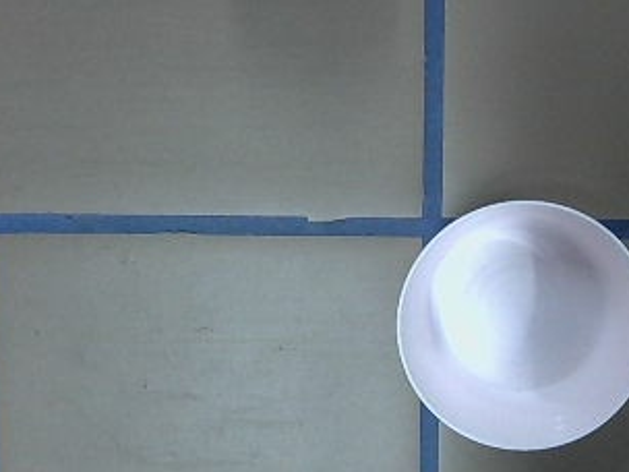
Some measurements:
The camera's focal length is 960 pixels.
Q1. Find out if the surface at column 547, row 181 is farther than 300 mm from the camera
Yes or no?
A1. yes

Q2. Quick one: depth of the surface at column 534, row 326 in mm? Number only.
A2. 479

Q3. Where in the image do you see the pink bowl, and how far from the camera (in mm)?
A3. column 526, row 326, 479 mm

